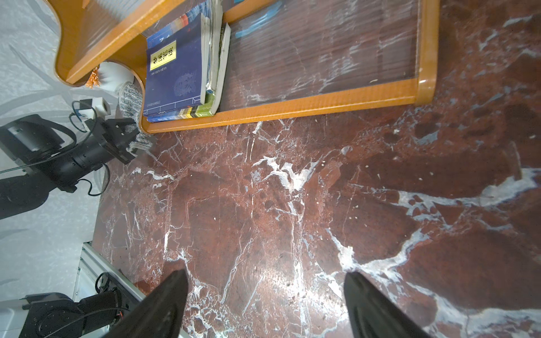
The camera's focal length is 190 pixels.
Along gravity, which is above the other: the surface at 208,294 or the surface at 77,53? the surface at 77,53
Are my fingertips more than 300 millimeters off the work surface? no
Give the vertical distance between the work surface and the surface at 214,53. 40 millimeters
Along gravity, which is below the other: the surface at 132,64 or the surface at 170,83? the surface at 170,83
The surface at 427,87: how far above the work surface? 27 millimeters
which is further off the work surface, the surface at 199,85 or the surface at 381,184 the surface at 199,85
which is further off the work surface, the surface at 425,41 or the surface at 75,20 the surface at 75,20
